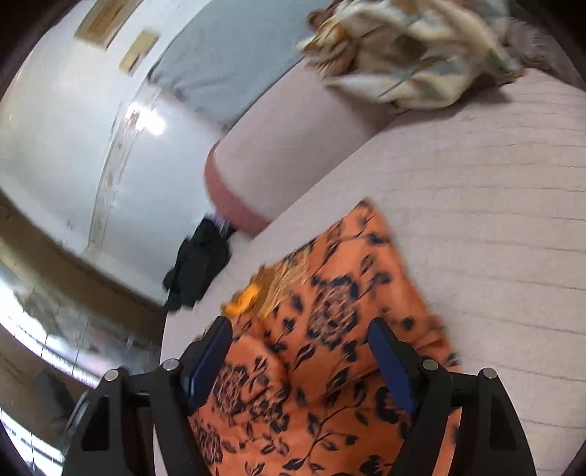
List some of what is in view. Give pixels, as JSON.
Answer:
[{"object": "bed", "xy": [494, 219]}]

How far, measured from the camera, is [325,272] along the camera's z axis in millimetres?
246

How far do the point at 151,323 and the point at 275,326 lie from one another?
1.027 m

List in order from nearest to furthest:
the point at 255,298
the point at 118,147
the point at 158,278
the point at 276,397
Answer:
1. the point at 276,397
2. the point at 255,298
3. the point at 118,147
4. the point at 158,278

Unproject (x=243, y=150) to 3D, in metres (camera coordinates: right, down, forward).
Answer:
(-0.113, -0.230, 0.438)

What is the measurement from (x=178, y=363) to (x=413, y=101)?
38.0 centimetres

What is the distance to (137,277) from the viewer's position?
1.001 meters

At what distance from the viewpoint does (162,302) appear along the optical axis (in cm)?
105.7

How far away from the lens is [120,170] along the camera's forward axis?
2.072ft

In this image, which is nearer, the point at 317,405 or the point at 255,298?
the point at 317,405

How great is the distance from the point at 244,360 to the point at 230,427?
10.7cm

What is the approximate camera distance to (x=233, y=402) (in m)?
0.233

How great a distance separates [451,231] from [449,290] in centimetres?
5.9

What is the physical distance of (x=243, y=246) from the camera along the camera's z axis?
0.535 meters

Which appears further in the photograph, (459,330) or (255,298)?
(255,298)

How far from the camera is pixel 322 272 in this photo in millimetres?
252

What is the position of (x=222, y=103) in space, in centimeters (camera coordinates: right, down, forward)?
(-18.5, -38.9, 45.0)

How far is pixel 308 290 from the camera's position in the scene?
0.261 metres
